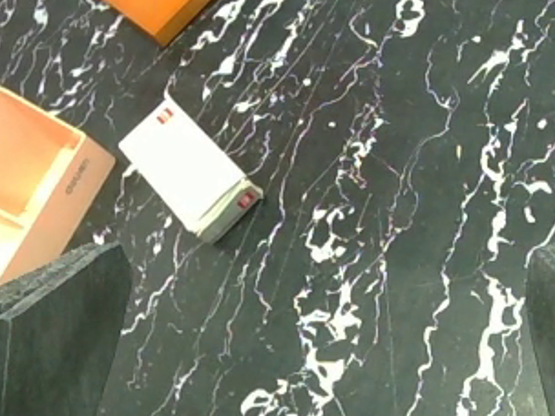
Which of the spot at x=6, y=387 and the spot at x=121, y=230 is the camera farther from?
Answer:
The spot at x=121, y=230
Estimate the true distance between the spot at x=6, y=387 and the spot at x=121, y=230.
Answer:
48.1 cm
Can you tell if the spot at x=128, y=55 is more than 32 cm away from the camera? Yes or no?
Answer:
Yes
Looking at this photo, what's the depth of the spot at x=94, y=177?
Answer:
59.8 cm
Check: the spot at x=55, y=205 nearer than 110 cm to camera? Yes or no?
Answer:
Yes
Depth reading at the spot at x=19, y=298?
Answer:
11.2 cm
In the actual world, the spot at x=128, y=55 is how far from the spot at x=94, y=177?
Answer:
13.0 cm
